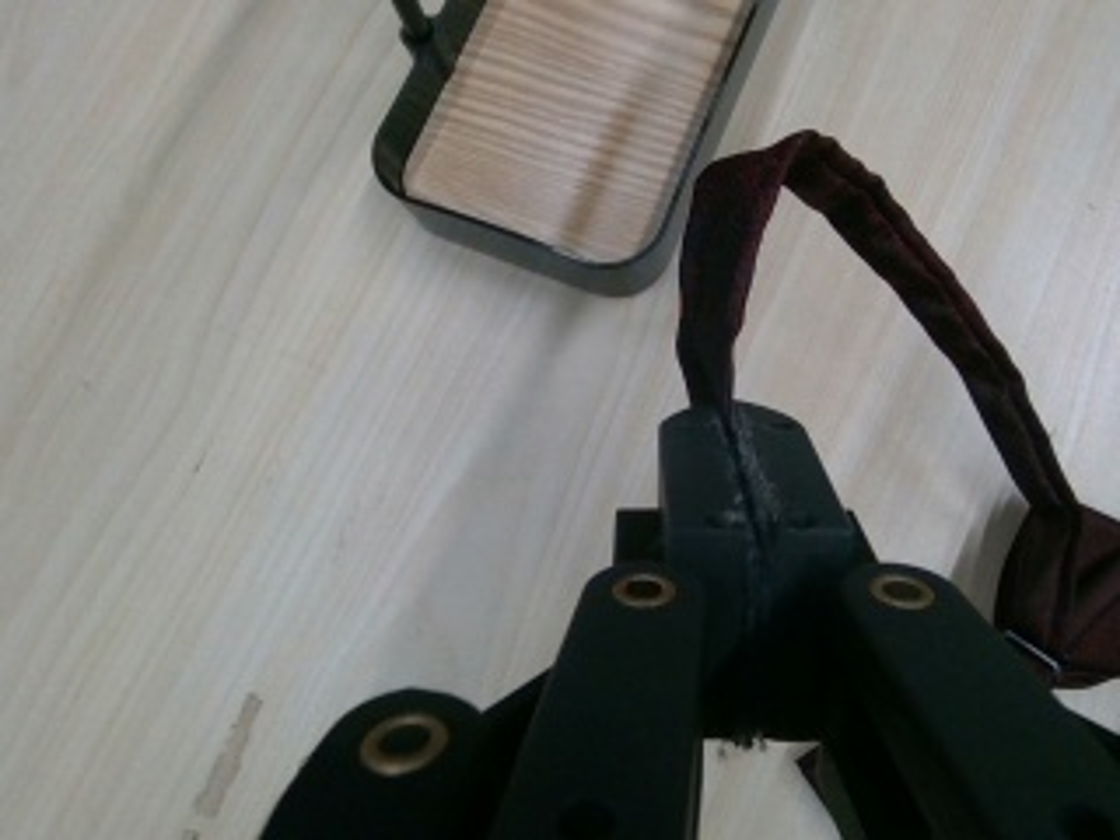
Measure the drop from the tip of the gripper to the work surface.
roughly 13 centimeters
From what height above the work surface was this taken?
roughly 24 centimeters
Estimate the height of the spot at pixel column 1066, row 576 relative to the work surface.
roughly 2 centimeters
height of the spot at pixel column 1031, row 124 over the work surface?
roughly 0 centimeters
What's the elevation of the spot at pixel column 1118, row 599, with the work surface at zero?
roughly 2 centimeters
